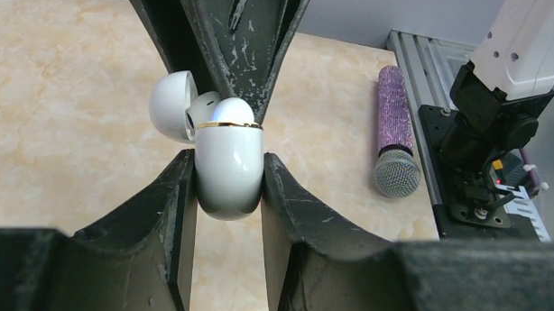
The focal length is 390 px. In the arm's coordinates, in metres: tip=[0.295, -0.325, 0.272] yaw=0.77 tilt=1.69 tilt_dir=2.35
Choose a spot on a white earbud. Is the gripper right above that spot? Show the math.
White earbud: pixel (200, 119)
Spot straight below the gripper: (227, 163)
Gap right in the image ≈ -0.011 m
Gap up in the image ≈ -0.004 m
Image right, in the arm's axes = (cos(yaw), sin(yaw)) = (cos(0.77), sin(0.77)) = (0.718, 0.696)
Image up, in the arm's axes = (-sin(yaw), cos(yaw)) = (-0.696, 0.718)
Move = gap right * image right + gap up * image up = -0.011 * (0.718, 0.696) + (-0.004) * (-0.696, 0.718) = (-0.005, -0.011) m
Target = tip + move = (0.295, -0.325) + (-0.005, -0.011) = (0.290, -0.336) m
Length of the move = sqrt((-0.005)^2 + (-0.011)^2) = 0.012 m
Lined up (within 0.02 m)? 0.012 < 0.02, so yes
